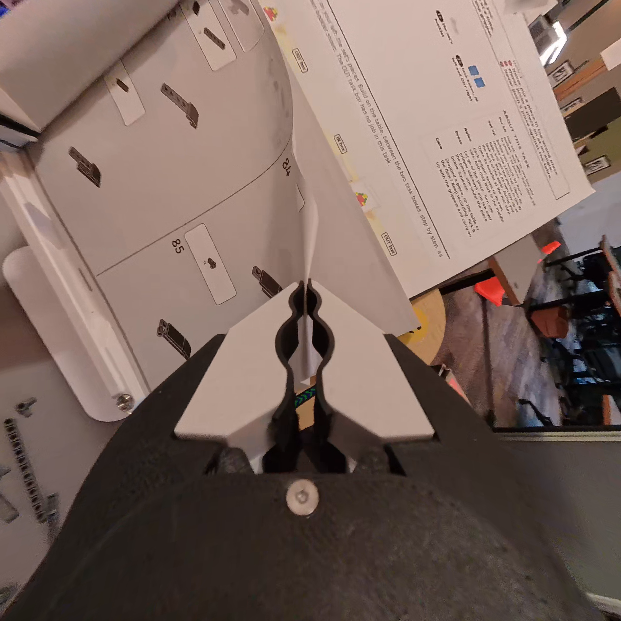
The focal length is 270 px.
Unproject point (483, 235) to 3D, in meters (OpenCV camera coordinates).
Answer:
(0.122, -0.054, 0.195)

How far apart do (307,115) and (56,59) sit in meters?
0.154

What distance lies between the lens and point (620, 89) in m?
4.157

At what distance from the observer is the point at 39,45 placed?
15.5 centimetres

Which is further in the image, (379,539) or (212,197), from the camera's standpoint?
(212,197)

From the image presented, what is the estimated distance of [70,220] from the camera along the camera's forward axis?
18.6cm

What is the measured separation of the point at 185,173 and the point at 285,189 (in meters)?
0.068

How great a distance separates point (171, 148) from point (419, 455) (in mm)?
216

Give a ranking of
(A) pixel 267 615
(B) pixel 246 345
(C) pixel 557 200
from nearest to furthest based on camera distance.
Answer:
(A) pixel 267 615, (B) pixel 246 345, (C) pixel 557 200

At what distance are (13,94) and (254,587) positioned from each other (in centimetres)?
27.3

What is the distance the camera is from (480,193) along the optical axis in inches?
7.76

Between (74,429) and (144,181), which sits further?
(74,429)

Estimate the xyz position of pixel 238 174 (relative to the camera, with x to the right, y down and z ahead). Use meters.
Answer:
(-0.048, -0.090, 0.178)

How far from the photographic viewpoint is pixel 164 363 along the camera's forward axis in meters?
0.194

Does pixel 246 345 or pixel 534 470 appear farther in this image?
pixel 534 470

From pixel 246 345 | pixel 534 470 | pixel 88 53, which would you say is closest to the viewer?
pixel 246 345

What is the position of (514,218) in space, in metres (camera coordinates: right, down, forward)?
(0.151, -0.069, 0.205)

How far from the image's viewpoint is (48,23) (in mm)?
152

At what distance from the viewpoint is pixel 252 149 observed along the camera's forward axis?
0.176m

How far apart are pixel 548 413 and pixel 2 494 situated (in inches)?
161.95

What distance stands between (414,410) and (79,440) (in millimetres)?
377

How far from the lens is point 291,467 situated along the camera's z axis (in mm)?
377

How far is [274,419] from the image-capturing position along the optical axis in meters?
0.069
